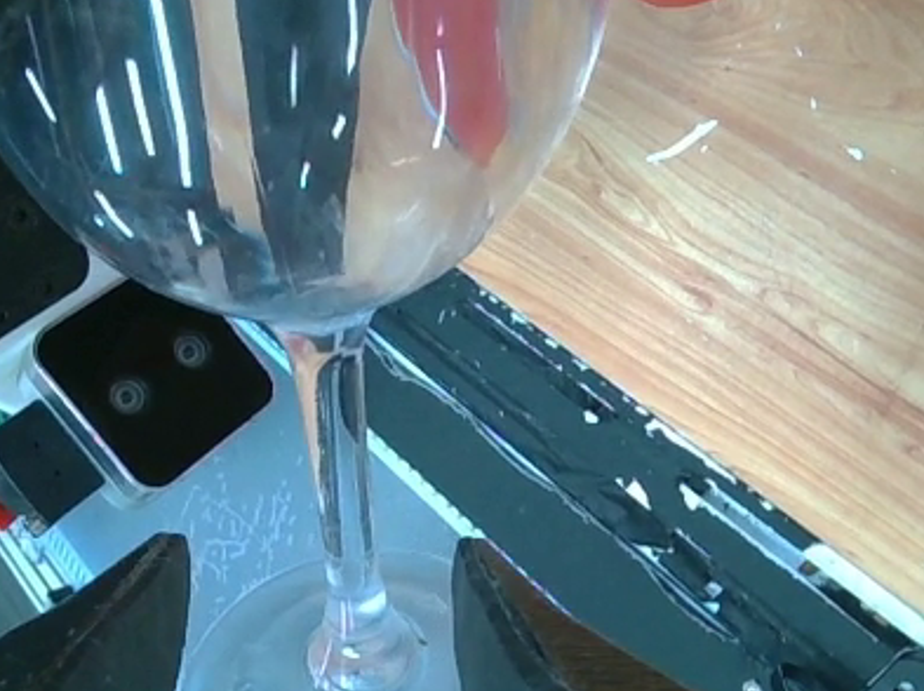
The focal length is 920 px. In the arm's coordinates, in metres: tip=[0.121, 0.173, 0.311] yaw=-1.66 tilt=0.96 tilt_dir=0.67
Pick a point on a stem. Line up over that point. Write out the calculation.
Stem: at (360, 654)
Spot straight below the gripper: (874, 364)
Gap right in the picture ≈ 0.003 m
Gap up in the picture ≈ -0.019 m
Picture right, in the arm's axes = (cos(yaw), sin(yaw)) = (cos(-1.66), sin(-1.66)) = (-0.089, -0.996)
Picture up, in the arm's axes = (-sin(yaw), cos(yaw)) = (0.996, -0.089)
Move = gap right × picture right + gap up × picture up = 0.003 × (-0.089, -0.996) + (-0.019) × (0.996, -0.089) = (-0.019, -0.001) m
Goal = tip + move = (0.121, 0.173) + (-0.019, -0.001) = (0.102, 0.172) m
Distance to move = √((-0.019)² + (-0.001)²) = 0.019 m
Already lined up (within 0.02 m)? 0.019 < 0.02, so yes
